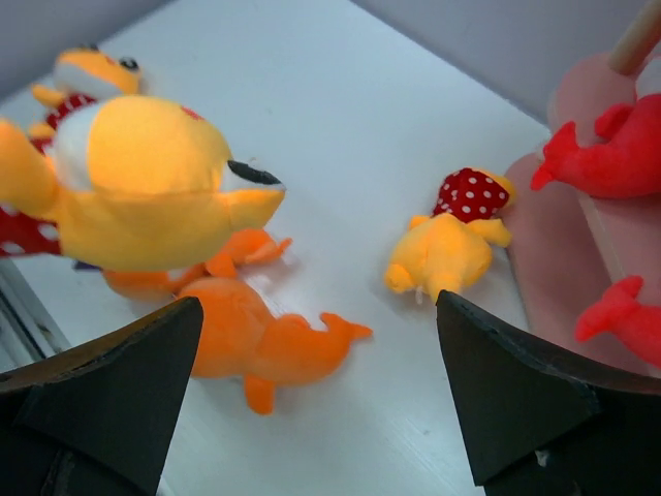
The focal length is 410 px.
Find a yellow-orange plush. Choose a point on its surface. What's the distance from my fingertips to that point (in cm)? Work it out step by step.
Where the fingertips would meet: pixel (318, 303), depth ≈ 14.9 cm
Yellow-orange plush: pixel (143, 190), depth ≈ 18.1 cm
Forward = object depth - fingertip depth = 18.1 - 14.9 = 3.2 cm
Right of the fingertips ≈ -7.9 cm
Down from the fingertips ≈ -4.6 cm
Total distance = √(forward² + right² + down²) = √(3.2² + (-7.9)² + (-4.6)²) = 9.7 cm
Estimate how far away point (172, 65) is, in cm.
66.6
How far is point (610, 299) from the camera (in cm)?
30.7
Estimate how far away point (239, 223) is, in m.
0.212
